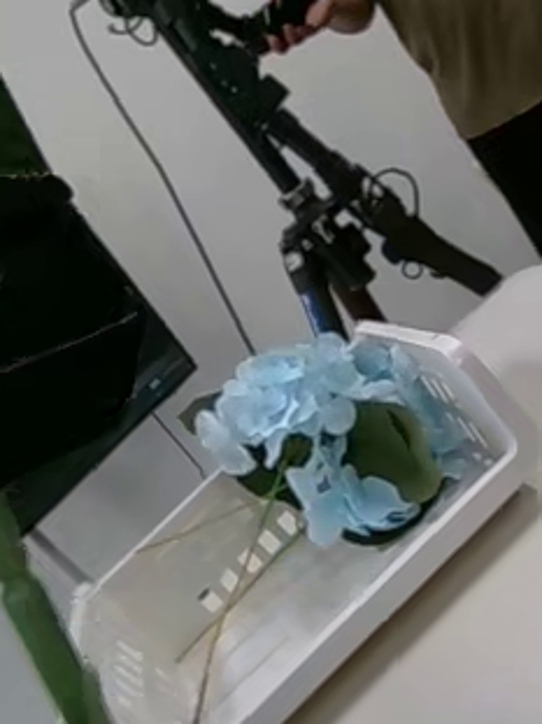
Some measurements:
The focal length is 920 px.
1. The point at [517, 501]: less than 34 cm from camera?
No.
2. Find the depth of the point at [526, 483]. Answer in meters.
0.656 m.
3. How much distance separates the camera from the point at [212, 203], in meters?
2.299 m.
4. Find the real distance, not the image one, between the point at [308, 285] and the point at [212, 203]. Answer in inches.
47.6 in.
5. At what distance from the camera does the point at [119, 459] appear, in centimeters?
242.5 cm.
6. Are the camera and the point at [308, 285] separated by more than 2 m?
No.
